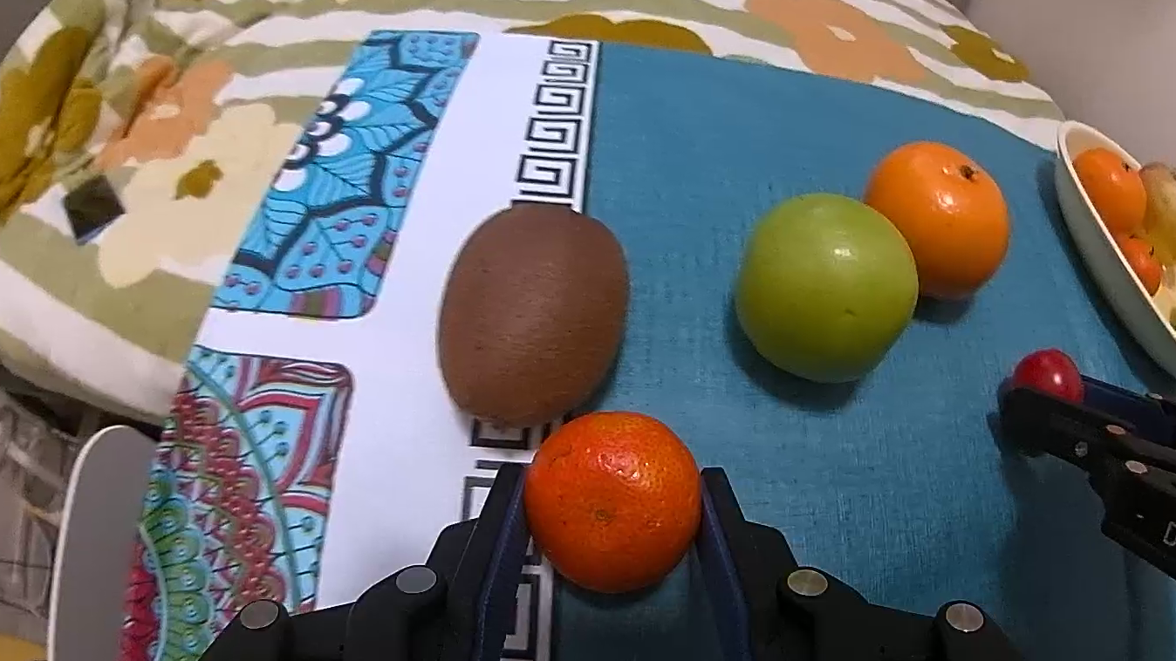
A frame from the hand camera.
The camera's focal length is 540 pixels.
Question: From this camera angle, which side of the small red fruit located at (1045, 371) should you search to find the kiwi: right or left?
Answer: left

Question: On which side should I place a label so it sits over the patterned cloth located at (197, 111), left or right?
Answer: left

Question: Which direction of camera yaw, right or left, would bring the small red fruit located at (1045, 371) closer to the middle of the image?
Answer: right

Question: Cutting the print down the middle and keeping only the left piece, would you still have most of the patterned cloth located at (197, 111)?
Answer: yes

